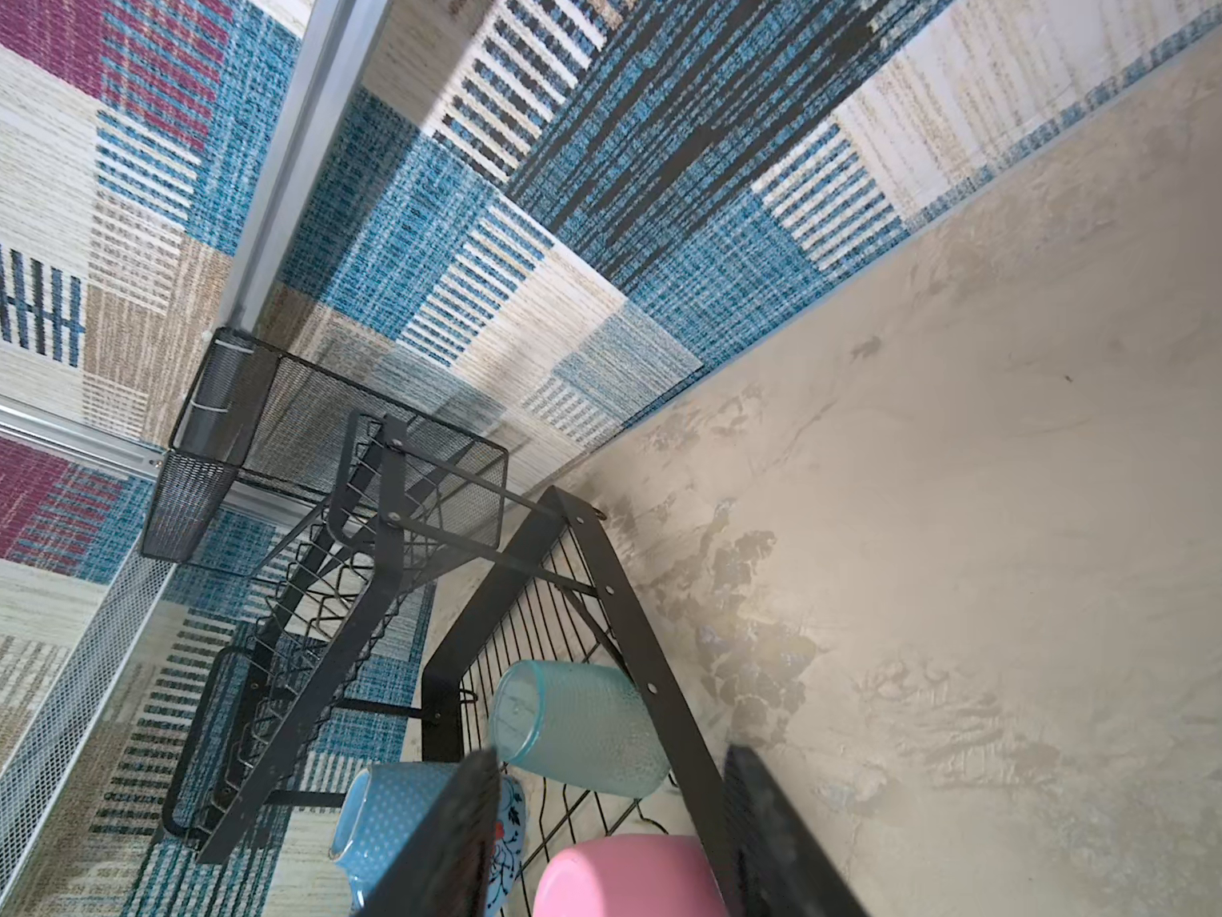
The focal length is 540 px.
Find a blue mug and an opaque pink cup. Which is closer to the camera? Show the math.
Blue mug: pixel (390, 794), depth ≈ 34.4 cm
Opaque pink cup: pixel (625, 902), depth ≈ 26.2 cm
Comparison: 26.2 < 34.4
Closer to the camera: opaque pink cup
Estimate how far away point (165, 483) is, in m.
0.480
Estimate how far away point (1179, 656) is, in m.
0.233
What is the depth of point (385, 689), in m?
0.875
